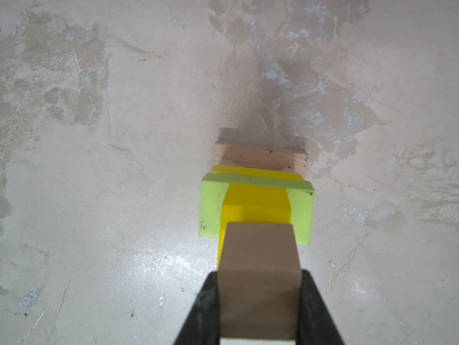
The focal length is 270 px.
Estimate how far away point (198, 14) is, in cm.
22.0
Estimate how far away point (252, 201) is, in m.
0.124
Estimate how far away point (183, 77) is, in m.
0.226
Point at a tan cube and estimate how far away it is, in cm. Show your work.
Position in the image: (260, 269)
Edges: (217, 279), (301, 282)
Size in pixels = √((301 − 217)² + (282 − 279)²) = 84 px
Real size ≈ 2.5 cm
Depth = focal length × real size ÷ size in pixels = 270 × 2.5 ÷ 84 = 8.0 cm
